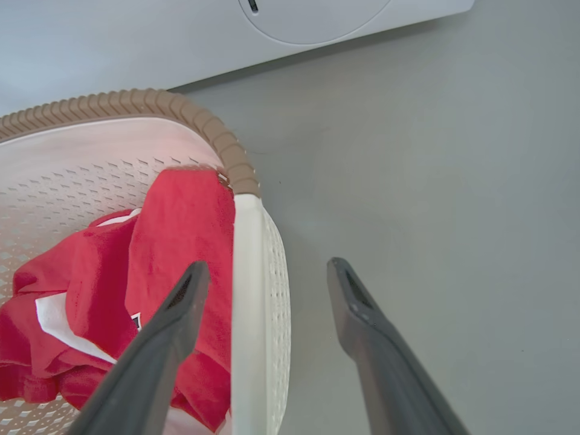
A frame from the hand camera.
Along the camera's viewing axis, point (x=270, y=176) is 30.0 cm out.
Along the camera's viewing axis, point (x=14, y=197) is 21.1 cm out.
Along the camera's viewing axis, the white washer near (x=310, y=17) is 24.2 cm out.
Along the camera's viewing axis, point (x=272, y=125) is 31.3 cm out.
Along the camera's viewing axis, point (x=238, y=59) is 27.2 cm out.
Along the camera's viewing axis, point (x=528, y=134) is 25.6 cm out.
